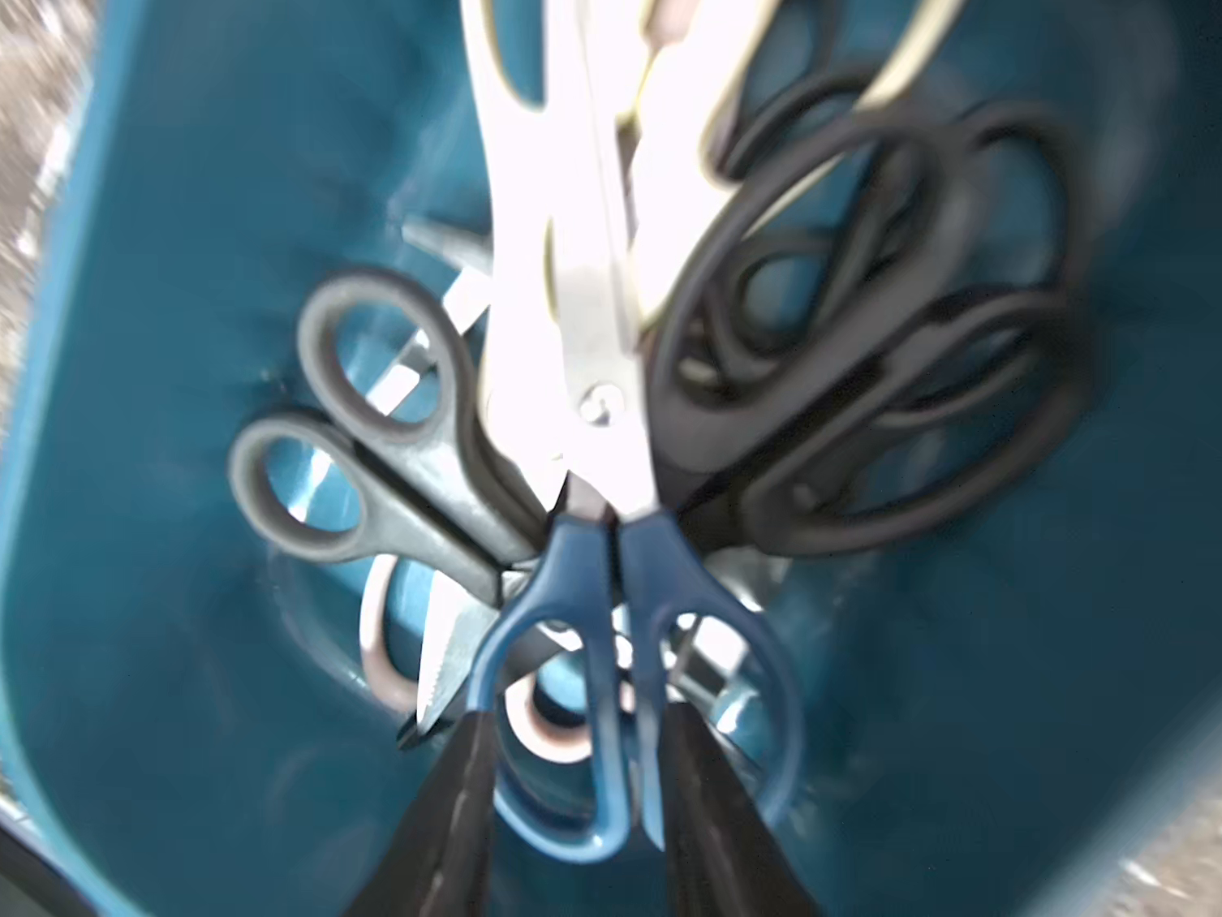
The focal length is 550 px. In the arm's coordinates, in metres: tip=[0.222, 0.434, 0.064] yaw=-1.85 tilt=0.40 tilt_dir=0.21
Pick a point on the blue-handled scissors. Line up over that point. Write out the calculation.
Blue-handled scissors: at (583, 566)
Going straight down, the gripper lands at: (570, 738)
Gap right in the picture ≈ 0.002 m
Gap up in the picture ≈ 0.029 m
Picture right, in the arm's axes = (cos(yaw), sin(yaw)) = (cos(-1.85), sin(-1.85)) = (-0.276, -0.961)
Picture up, in the arm's axes = (-sin(yaw), cos(yaw)) = (0.961, -0.276)
Move = gap right * picture right + gap up * picture up = 0.002 * (-0.276, -0.961) + 0.029 * (0.961, -0.276) = (0.027, -0.010) m
Target = tip + move = (0.222, 0.434) + (0.027, -0.010) = (0.249, 0.424) m
Distance to move = sqrt(0.027^2 + (-0.010)^2) = 0.029 m
Lined up already (within 0.02 m)? 0.029 >= 0.02, so no
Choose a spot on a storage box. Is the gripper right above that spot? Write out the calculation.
Storage box: at (173, 281)
Going straight down, the gripper lands at: (570, 738)
Gap right in the picture ≈ -0.071 m
Gap up in the picture ≈ 0.075 m
Picture right, in the arm's axes = (cos(yaw), sin(yaw)) = (cos(-1.85), sin(-1.85)) = (-0.276, -0.961)
Picture up, in the arm's axes = (-sin(yaw), cos(yaw)) = (0.961, -0.276)
Move = gap right * picture right + gap up * picture up = -0.071 * (-0.276, -0.961) + 0.075 * (0.961, -0.276) = (0.092, 0.048) m
Target = tip + move = (0.222, 0.434) + (0.092, 0.048) = (0.314, 0.482) m
Distance to move = sqrt(0.092^2 + 0.048^2) = 0.104 m
Lined up (within 0.02 m)? 0.104 >= 0.02, so no
